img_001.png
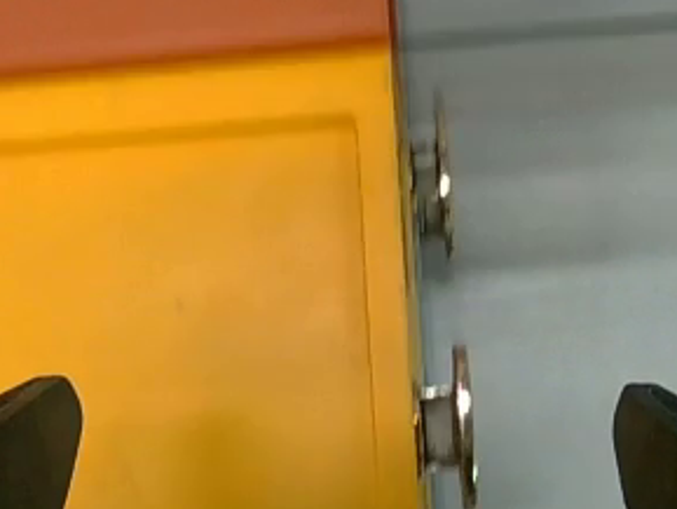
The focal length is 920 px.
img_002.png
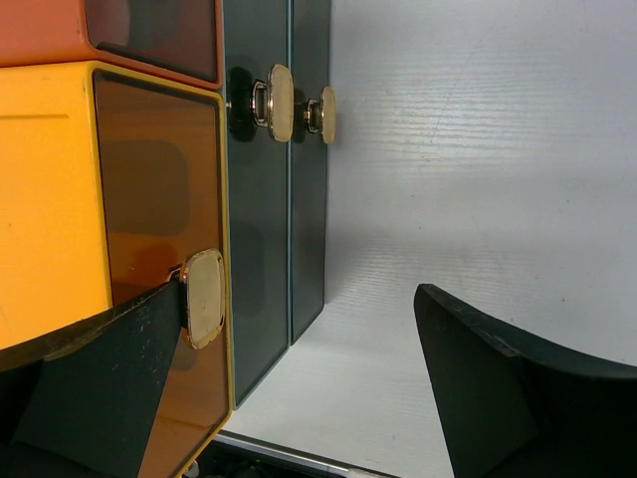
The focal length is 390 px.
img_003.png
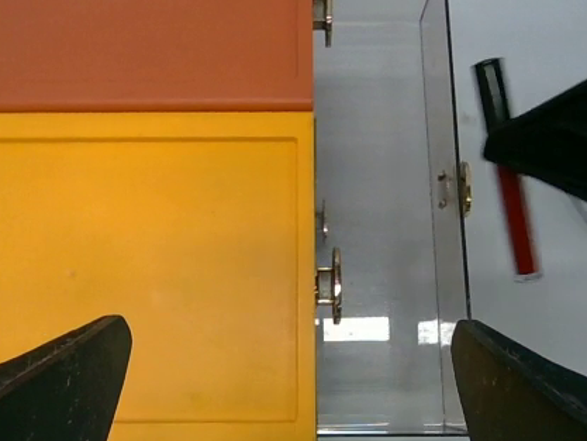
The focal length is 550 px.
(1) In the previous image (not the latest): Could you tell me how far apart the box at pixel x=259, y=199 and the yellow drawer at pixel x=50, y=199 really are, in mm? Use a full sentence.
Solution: Between the box at pixel x=259, y=199 and the yellow drawer at pixel x=50, y=199, the distance is 107 millimeters.
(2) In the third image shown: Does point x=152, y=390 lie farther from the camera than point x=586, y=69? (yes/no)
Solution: no
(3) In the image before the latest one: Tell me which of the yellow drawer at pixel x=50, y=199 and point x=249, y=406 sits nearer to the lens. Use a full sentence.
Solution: Comparing the yellow drawer at pixel x=50, y=199 with point x=249, y=406, the nearer to the camera is the yellow drawer at pixel x=50, y=199.
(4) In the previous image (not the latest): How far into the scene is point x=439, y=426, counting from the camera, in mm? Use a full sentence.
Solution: Measured from the camera, point x=439, y=426 is 343 millimeters away.
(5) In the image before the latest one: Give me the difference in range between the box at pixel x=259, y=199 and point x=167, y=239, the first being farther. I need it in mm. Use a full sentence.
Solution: The offset in depth of the box at pixel x=259, y=199 relative to point x=167, y=239 is 69 millimeters.
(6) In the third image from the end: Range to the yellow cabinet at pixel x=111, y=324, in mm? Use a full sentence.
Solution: The distance from the camera to the yellow cabinet at pixel x=111, y=324 comes out to 196 millimeters.
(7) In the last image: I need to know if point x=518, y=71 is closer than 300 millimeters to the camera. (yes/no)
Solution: no
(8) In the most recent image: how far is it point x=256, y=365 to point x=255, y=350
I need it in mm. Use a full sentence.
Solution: Going straight from point x=256, y=365 to point x=255, y=350 covers 7 millimeters.
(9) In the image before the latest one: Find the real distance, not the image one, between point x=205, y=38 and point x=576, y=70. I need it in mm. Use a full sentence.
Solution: The estimated distance from point x=576, y=70 to point x=205, y=38 is 246 millimeters.
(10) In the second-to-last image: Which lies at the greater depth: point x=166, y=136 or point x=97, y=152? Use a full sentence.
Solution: Between point x=97, y=152 and point x=166, y=136, the one that lies farther from the camera is point x=166, y=136.
